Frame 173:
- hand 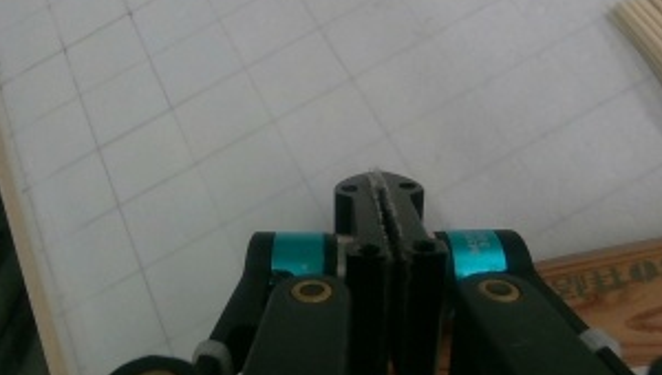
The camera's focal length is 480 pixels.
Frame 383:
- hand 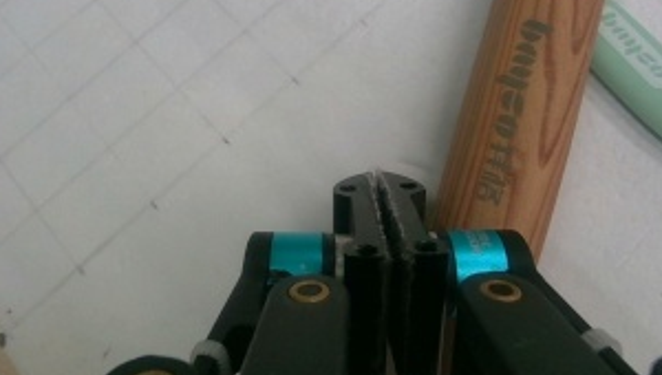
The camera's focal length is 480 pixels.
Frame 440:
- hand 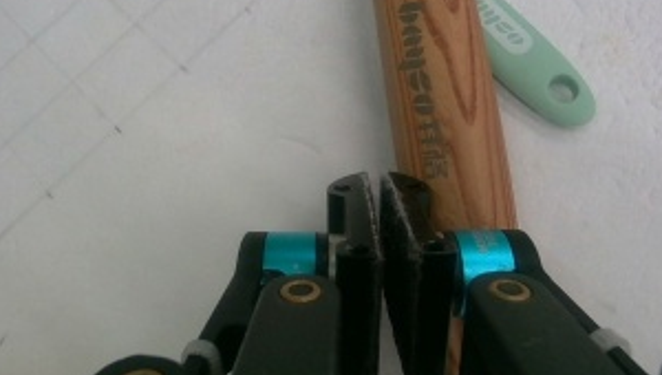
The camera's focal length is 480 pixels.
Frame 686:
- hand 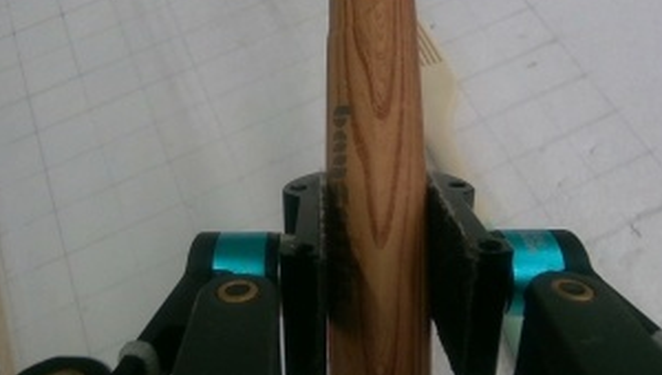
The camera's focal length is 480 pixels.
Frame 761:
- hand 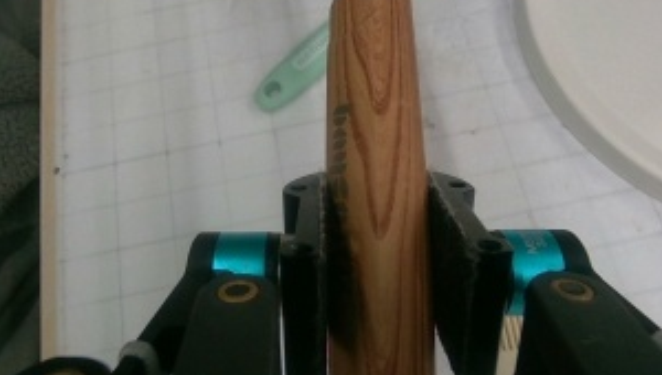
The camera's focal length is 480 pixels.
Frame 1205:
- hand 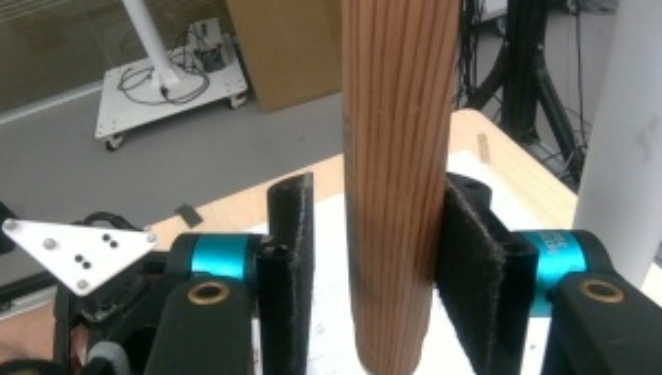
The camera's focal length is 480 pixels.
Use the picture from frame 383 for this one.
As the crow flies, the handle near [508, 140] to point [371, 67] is 4.0 cm.
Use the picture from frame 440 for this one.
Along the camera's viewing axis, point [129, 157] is 12.3 cm out.
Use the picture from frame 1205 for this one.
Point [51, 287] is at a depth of 148.7 cm.
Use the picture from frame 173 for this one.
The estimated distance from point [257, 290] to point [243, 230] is 4.4 cm.
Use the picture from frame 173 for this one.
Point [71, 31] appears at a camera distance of 15.1 cm.
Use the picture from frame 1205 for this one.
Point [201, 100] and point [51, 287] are 93.3 cm apart.
